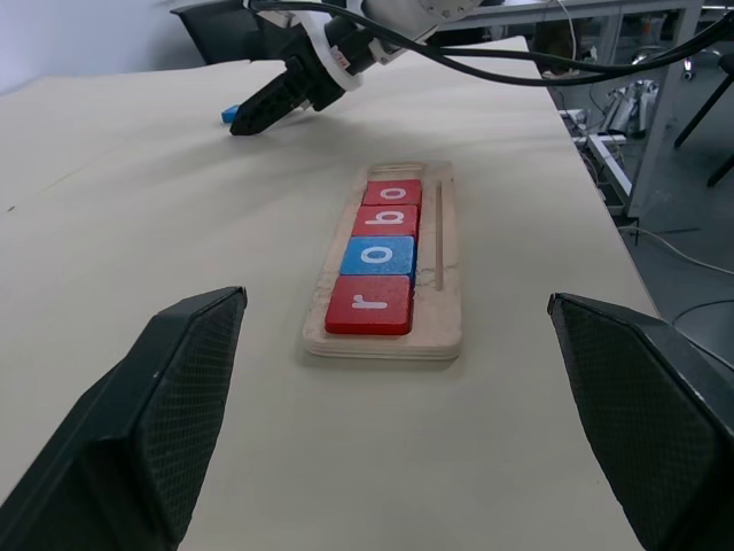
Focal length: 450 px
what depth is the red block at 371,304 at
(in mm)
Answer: approx. 176 mm
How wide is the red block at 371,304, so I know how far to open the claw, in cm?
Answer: approx. 3.2 cm
